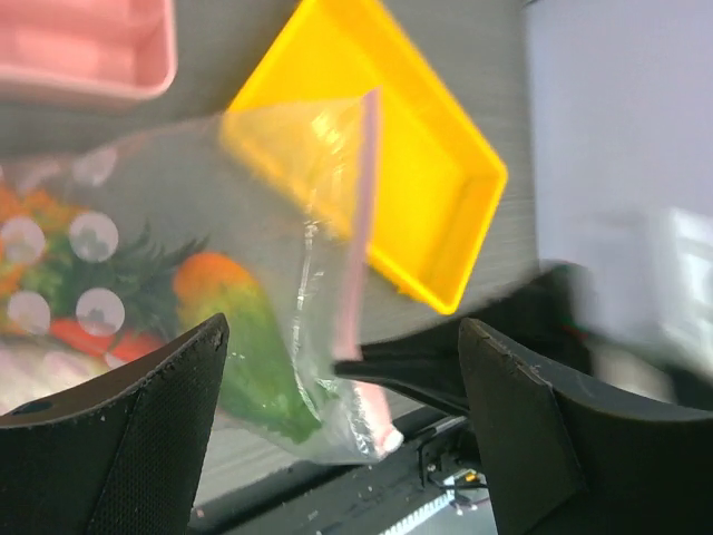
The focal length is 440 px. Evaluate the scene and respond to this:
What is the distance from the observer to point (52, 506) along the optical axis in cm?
6.2

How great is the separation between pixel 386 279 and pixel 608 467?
0.522m

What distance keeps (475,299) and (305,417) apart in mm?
508

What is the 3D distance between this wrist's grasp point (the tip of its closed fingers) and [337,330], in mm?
95

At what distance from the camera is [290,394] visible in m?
0.255

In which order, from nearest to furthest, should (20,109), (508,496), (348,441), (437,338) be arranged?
1. (508,496)
2. (437,338)
3. (348,441)
4. (20,109)

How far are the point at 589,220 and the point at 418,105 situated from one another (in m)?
0.414

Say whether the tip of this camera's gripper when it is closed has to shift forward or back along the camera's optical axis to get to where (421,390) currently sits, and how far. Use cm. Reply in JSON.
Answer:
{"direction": "forward", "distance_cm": 6.9}

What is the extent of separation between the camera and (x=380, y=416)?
10.92 inches

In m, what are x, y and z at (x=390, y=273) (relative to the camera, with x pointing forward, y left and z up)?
(0.533, -0.040, -0.004)

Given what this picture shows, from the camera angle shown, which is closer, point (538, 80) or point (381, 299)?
point (381, 299)

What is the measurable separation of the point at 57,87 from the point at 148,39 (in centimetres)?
8.8

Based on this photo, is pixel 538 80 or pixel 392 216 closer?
pixel 392 216

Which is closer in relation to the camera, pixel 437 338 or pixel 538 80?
pixel 437 338

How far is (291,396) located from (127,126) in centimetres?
29.9

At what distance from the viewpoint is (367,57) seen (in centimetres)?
54.9

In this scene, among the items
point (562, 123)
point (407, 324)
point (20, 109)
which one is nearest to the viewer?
point (20, 109)

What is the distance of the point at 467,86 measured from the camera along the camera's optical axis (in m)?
0.692

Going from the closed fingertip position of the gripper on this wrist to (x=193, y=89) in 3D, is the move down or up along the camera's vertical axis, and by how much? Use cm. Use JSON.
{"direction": "up", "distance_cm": 19.6}

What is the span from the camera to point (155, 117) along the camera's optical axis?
0.408 metres

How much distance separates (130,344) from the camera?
0.283m

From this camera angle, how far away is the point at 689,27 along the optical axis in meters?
0.651

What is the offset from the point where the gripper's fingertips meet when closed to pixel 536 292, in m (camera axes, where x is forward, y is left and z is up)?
(0.028, -0.076, 0.009)

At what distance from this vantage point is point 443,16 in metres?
0.656

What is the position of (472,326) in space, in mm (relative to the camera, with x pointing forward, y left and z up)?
(137, -36, -18)

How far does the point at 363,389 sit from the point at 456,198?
1.558ft

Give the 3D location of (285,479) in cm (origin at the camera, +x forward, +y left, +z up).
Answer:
(50.9, 8.4, -24.6)
